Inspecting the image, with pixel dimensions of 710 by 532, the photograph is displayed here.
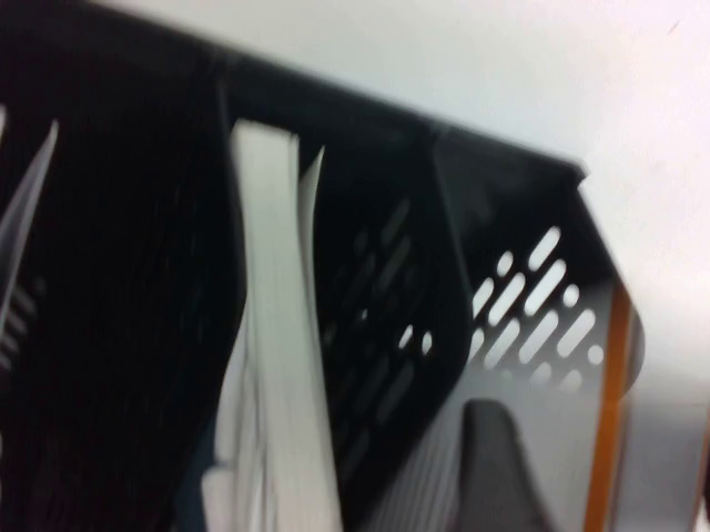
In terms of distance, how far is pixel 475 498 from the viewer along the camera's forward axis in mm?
80

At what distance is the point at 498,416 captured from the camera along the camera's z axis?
104 millimetres

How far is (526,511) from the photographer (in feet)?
0.252
